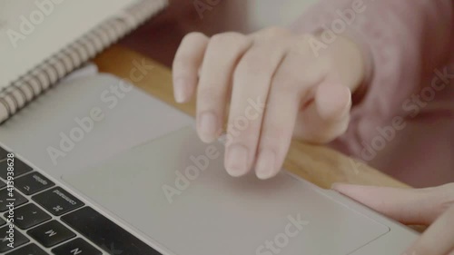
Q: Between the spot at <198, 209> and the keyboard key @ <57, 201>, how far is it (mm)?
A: 55
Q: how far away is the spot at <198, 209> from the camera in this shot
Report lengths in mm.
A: 347
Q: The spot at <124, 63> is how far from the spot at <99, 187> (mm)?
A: 130
